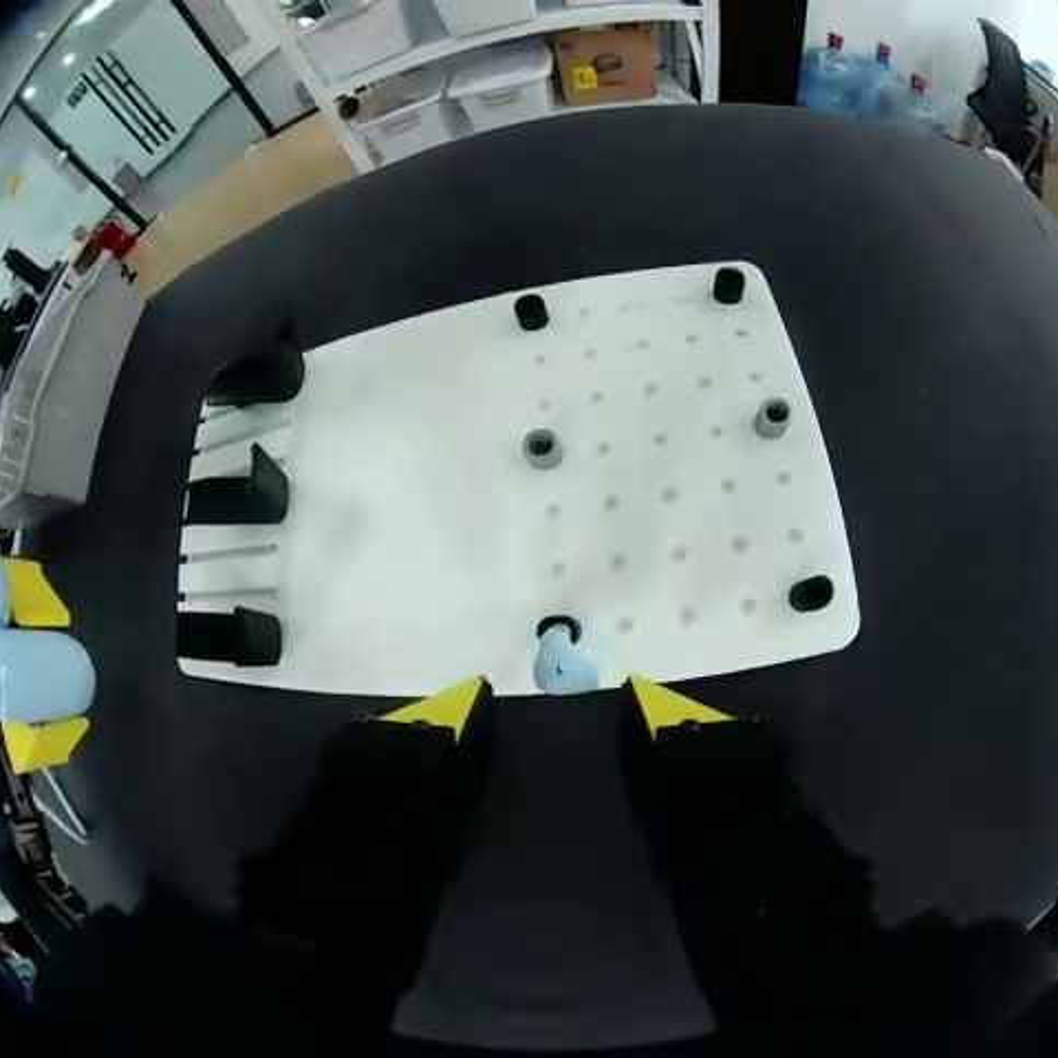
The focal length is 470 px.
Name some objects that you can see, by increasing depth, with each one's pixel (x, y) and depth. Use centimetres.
1. light blue plastic piece: [560, 666], 11.3 cm
2. black plastic bracket: [245, 638], 12.6 cm
3. black plastic bracket: [261, 497], 14.8 cm
4. white perforated board: [642, 459], 15.6 cm
5. black plastic bracket: [274, 375], 16.7 cm

